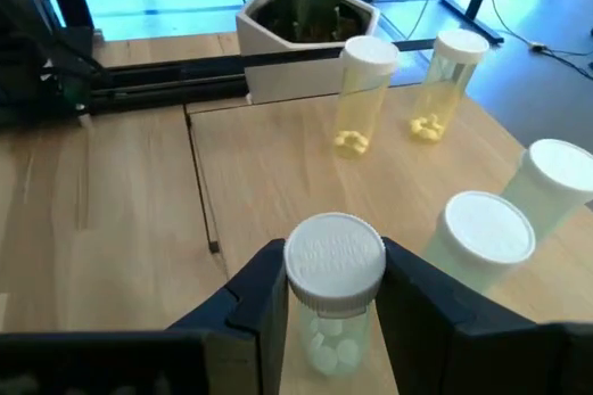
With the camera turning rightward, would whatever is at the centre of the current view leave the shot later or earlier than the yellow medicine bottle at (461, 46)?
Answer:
Earlier.
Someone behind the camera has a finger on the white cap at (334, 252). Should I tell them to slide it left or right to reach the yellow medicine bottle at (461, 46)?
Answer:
Right.
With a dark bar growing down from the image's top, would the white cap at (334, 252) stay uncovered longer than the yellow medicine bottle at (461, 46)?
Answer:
Yes.
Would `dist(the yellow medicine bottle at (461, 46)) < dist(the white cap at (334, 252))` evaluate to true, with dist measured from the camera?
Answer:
No.
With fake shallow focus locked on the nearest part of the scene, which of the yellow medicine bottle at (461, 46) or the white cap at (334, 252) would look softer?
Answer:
The yellow medicine bottle.
